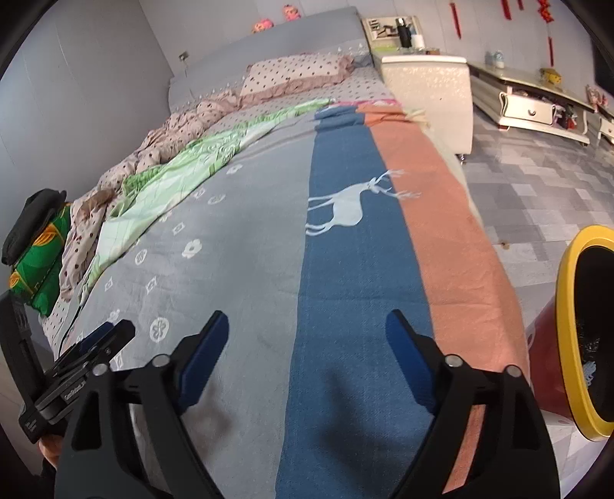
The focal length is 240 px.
In this image, the depth of the surface at (302,427) is roughly 0.157 m.
Comparing the surface at (228,397) and the surface at (390,218), the smaller distance from the camera belongs to the surface at (228,397).
In camera coordinates, the surface at (464,208) has a depth of 0.264 m.
The range from the camera to the surface at (211,422) is 0.176 m.
For the surface at (453,106) versus the surface at (291,418), closer to the camera is the surface at (291,418).
distance from the surface at (291,418) to the surface at (453,106) is roughly 1.316 m
A string stretched from the surface at (211,422) to the surface at (302,427) would measure 0.099 m.
